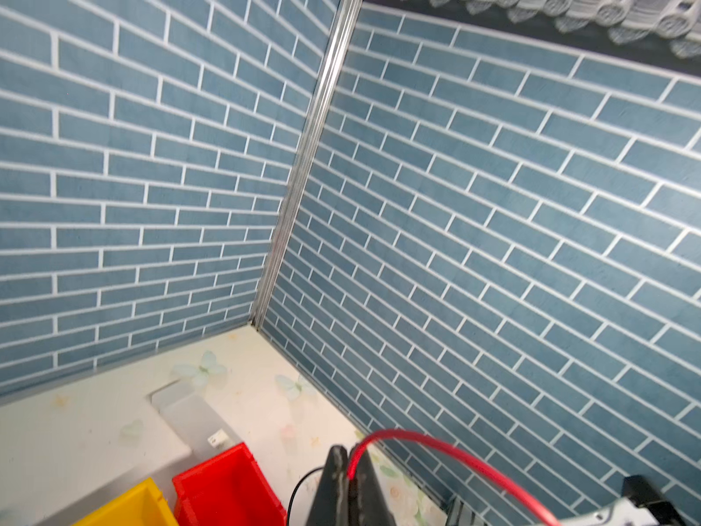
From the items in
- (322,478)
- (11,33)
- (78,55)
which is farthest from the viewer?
(78,55)

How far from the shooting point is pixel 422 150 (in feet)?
2.039

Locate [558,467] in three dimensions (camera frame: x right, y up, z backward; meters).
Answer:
(0.403, -0.369, -0.551)

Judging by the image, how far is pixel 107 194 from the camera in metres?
0.483

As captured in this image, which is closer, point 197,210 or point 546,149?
point 546,149

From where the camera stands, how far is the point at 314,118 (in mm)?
727

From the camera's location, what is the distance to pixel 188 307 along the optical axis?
723 mm

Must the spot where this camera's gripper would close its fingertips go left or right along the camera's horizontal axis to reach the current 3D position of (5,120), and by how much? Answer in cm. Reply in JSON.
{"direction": "left", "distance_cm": 42.2}

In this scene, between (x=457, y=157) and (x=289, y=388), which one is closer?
(x=457, y=157)

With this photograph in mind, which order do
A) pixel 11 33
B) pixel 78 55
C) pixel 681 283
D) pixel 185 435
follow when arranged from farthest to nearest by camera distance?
1. pixel 185 435
2. pixel 681 283
3. pixel 78 55
4. pixel 11 33

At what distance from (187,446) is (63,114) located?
52.5 cm

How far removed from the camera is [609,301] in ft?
1.607

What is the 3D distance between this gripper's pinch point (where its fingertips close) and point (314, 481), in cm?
59.7

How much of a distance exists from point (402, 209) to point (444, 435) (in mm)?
493

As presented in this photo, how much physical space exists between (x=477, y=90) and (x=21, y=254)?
30.83 inches

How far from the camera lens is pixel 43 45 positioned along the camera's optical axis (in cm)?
36.8

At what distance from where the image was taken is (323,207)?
76.7cm

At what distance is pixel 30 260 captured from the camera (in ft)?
1.464

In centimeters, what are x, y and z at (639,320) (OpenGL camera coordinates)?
(46.6, -8.7, -47.4)

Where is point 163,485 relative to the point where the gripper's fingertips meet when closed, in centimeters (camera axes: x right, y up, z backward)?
(-30.8, -28.7, -36.9)

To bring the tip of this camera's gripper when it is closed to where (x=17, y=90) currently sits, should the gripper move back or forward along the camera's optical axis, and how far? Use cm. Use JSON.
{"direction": "forward", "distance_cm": 27.5}

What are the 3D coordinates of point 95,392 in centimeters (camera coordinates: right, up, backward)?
(-48.6, -23.1, -54.3)

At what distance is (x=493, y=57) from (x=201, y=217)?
630mm

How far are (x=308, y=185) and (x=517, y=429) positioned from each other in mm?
705

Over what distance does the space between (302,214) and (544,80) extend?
0.565 meters

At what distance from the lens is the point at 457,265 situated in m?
0.609

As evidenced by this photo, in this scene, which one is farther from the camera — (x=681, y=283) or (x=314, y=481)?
(x=314, y=481)
